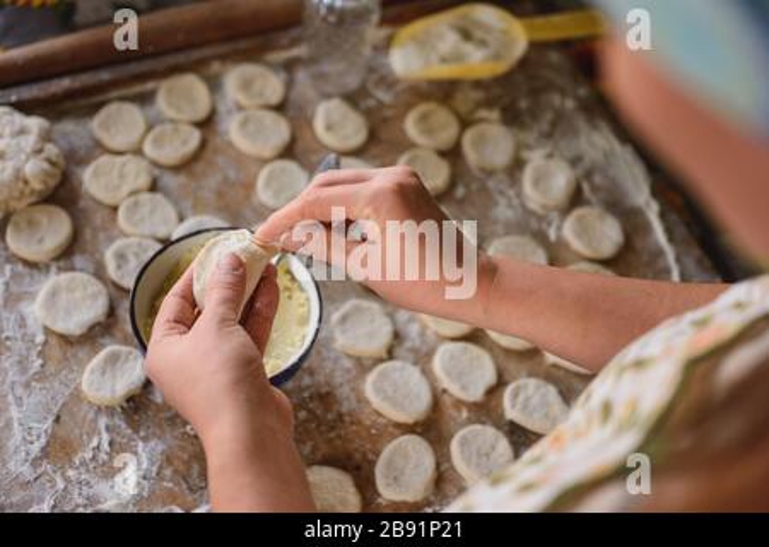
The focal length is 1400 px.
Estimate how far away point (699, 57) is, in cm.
69.6
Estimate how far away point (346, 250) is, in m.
1.069
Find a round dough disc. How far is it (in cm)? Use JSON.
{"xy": [223, 248], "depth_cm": 107.8}
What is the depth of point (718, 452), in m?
0.807
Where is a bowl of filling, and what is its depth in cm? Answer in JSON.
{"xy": [286, 317], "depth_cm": 116.1}
